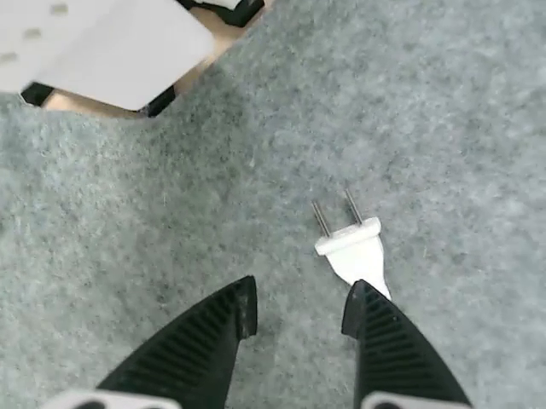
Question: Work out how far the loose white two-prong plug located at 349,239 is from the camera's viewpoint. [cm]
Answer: Somewhere near 14.3 cm.

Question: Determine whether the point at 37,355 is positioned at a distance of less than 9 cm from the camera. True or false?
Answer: False.

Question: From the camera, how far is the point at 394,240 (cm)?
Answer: It's 14.5 cm away.

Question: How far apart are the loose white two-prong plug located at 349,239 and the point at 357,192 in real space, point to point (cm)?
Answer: About 1.8 cm, straight-line.

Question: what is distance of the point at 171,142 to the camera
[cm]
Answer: Around 15.9 cm.

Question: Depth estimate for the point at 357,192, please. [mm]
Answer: Around 145 mm.

